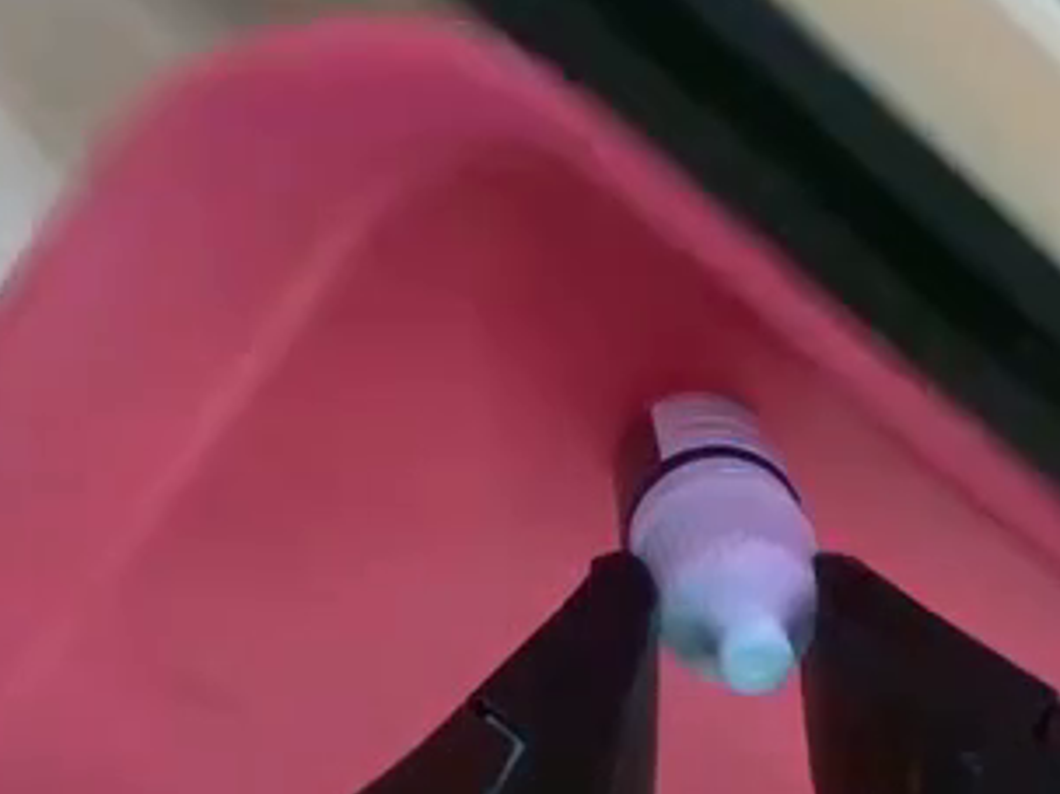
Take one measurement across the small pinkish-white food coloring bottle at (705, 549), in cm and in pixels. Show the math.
Actual size ≈ 1.6 cm
Edges: (647, 571), (805, 512)
Size in pixels = √((805 − 647)² + (571 − 512)²) = 169 px
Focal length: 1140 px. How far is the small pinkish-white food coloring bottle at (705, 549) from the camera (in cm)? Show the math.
Distance = focal length × actual size ÷ size in pixels = 1140 × 1.6 ÷ 169 = 10.8 cm
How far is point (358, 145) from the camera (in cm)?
12.7
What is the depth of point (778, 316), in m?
0.136
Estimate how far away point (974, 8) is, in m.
0.128
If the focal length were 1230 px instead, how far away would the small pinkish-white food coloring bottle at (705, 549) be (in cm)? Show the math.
Distance = focal length × actual size ÷ size in pixels = 1230 × 1.6 ÷ 169 = 11.6 cm
